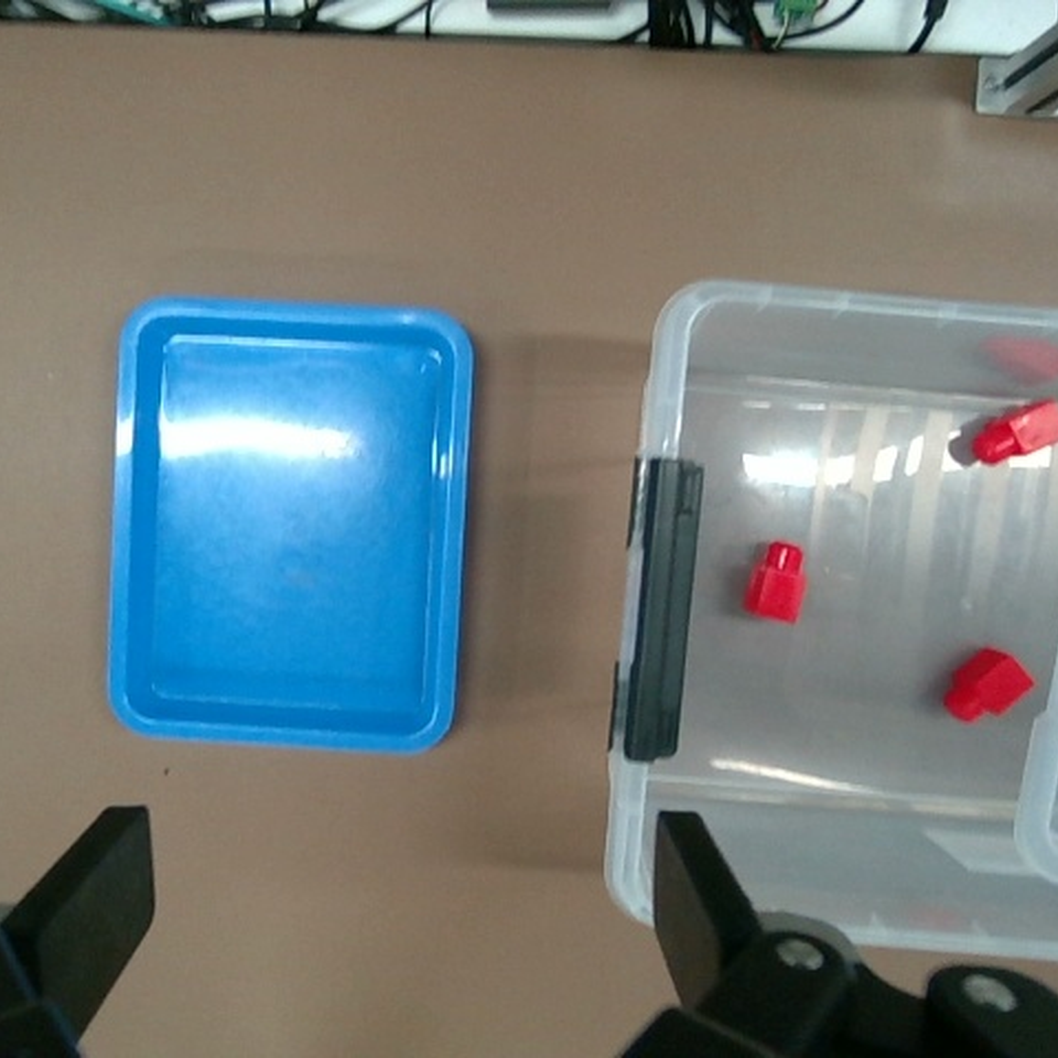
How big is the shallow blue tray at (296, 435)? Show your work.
Physical size ≈ 32.8 cm
Edges: (276, 740), (298, 304)
Size in pixels = sqrt((298 - 276)^2 + (740 - 304)^2) = 437 px
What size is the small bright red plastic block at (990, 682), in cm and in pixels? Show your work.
Physical size ≈ 6.1 cm
Edges: (953, 713), (1018, 659)
Size in pixels = sqrt((1018 - 953)^2 + (713 - 659)^2) = 85 px
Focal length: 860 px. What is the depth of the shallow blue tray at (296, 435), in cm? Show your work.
Depth = focal length * physical size / size in pixels = 860 * 32.8 / 437 = 64.5 cm
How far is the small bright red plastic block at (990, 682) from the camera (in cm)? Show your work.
Depth = focal length * physical size / size in pixels = 860 * 6.1 / 85 = 61.7 cm
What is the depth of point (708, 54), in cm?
64.1
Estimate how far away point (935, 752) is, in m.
0.67
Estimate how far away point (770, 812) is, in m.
0.65
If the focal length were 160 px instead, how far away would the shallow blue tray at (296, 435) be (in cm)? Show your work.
Depth = focal length * physical size / size in pixels = 160 * 32.8 / 437 = 12.0 cm
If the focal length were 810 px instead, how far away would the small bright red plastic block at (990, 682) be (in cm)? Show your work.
Depth = focal length * physical size / size in pixels = 810 * 6.1 / 85 = 58.1 cm
